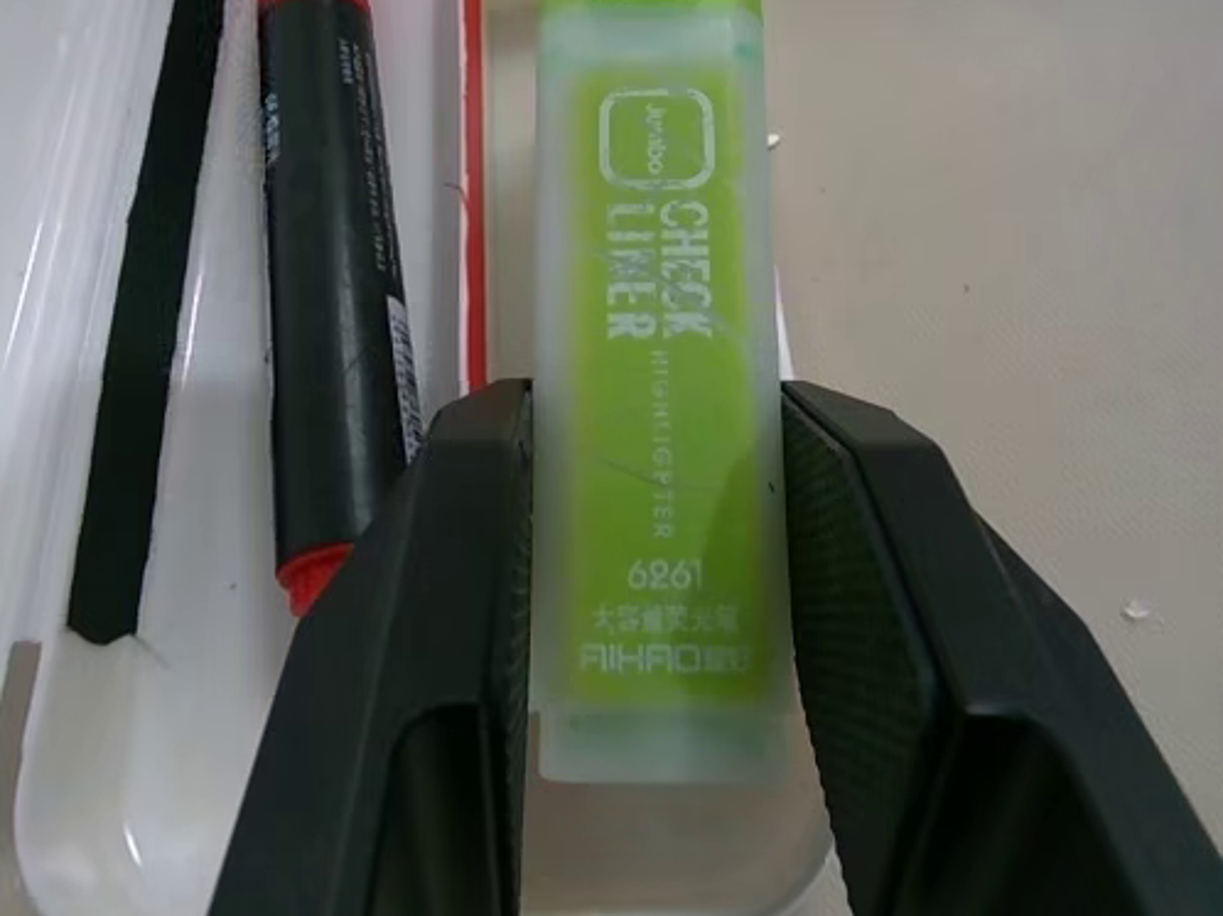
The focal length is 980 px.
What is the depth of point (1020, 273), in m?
0.15
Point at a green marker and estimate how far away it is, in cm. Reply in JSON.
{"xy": [664, 634], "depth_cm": 8.3}
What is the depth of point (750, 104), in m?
0.10
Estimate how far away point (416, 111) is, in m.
0.16
